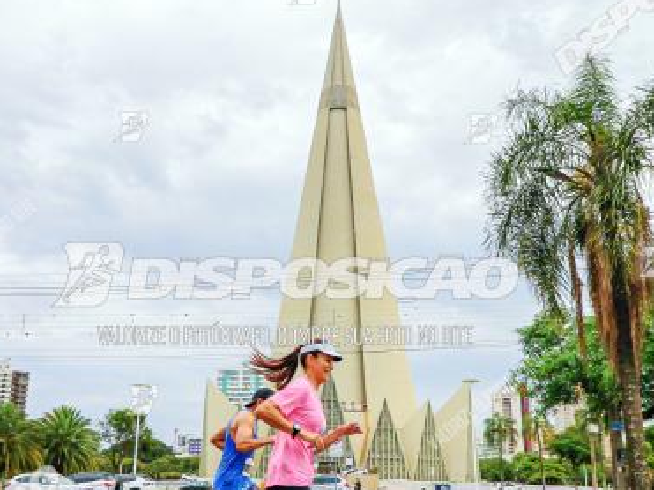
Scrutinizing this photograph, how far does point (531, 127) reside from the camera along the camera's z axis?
15102 millimetres

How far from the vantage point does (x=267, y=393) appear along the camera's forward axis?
5565 millimetres

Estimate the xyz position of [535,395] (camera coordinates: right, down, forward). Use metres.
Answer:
(6.68, 4.90, 24.12)

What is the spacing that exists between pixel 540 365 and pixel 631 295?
31.6 feet

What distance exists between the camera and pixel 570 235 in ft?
48.9

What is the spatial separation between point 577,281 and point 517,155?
274 cm

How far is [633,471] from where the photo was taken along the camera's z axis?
12730 mm

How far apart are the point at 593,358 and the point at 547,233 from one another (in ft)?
29.1

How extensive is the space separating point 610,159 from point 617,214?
1.08 meters

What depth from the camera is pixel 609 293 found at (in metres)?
13.9

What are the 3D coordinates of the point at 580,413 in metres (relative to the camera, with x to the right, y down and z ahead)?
(16.97, 11.38, 50.18)

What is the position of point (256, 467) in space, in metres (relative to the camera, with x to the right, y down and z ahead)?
(-7.06, 22.44, 73.72)

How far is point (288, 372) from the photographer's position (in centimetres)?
514

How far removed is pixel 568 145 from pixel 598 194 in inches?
49.6

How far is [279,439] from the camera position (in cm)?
470

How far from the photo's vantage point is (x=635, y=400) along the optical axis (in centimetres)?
1361

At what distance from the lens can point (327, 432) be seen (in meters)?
4.47
